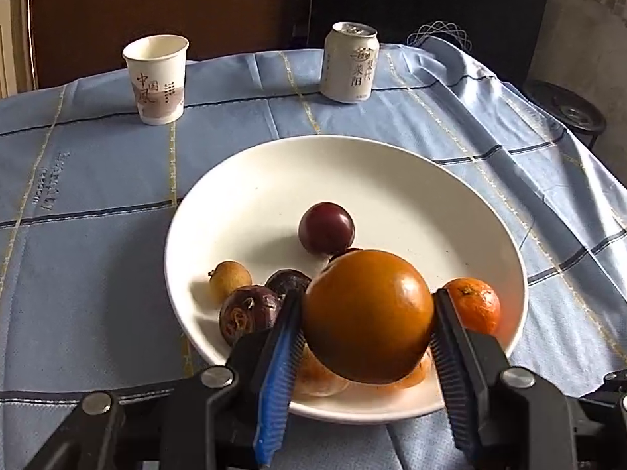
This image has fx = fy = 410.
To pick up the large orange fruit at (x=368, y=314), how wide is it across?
Approx. 3.5 centimetres.
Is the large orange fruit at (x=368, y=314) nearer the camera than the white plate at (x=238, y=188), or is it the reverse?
The large orange fruit.
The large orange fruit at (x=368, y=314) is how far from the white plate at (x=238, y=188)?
Approx. 24.4 centimetres.
